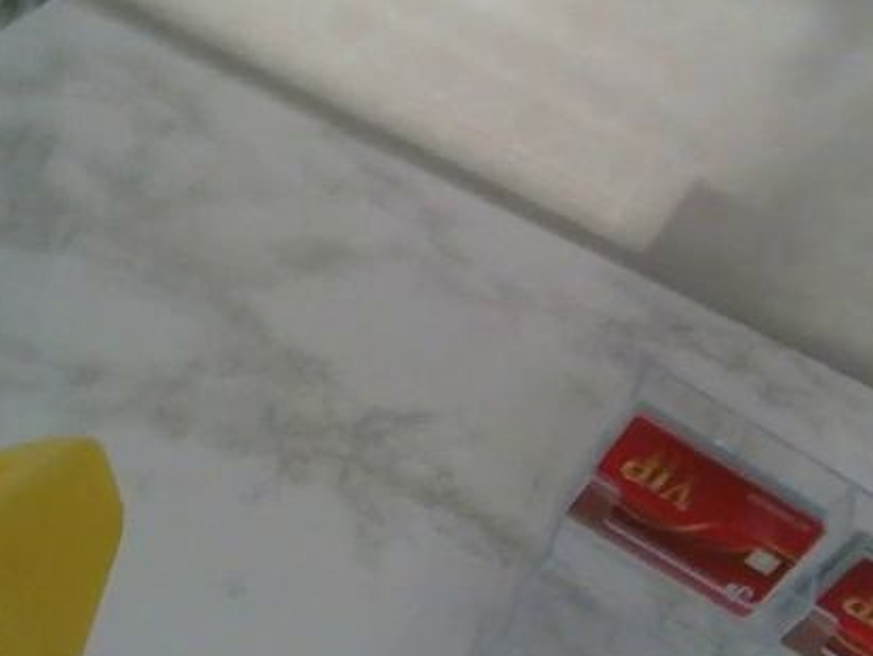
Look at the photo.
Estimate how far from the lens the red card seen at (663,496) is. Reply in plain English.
The camera is separated from the red card seen at (663,496) by 0.315 metres.

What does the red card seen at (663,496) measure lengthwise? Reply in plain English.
The longest side of the red card seen at (663,496) is approximately 0.084 metres.

